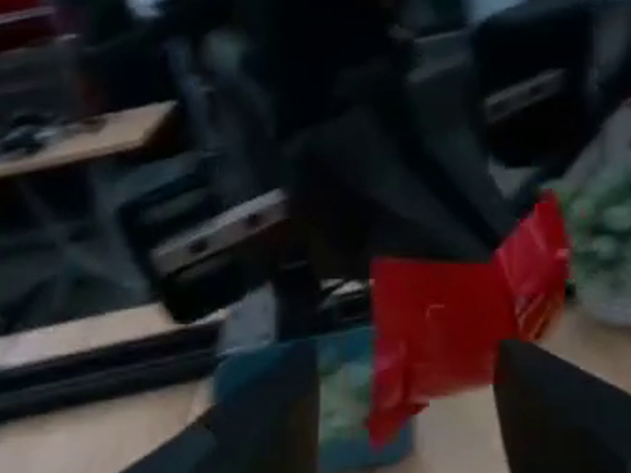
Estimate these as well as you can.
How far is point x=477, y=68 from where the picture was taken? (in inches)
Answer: 8.0 in
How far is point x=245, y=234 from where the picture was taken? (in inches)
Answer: 8.3 in
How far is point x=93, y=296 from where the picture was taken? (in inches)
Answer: 105.9 in
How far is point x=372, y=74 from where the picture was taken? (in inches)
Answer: 8.5 in
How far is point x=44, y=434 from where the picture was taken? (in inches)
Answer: 21.8 in
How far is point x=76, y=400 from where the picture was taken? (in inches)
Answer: 23.0 in
